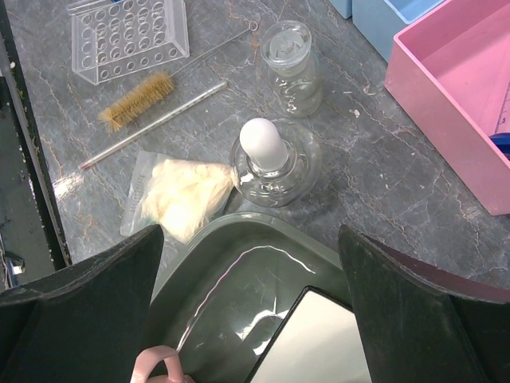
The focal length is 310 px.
Would cropping away the right half of this picture keep the brush at pixel column 158, row 84 in view?

Yes

Where would the brush at pixel column 158, row 84 land, bottom or top, once the image is given a quarter-turn clockwise?

Top

If you were aiming the camera, would you swing it right or left to put the pink bin at pixel column 449, row 73 dead centre?

Right

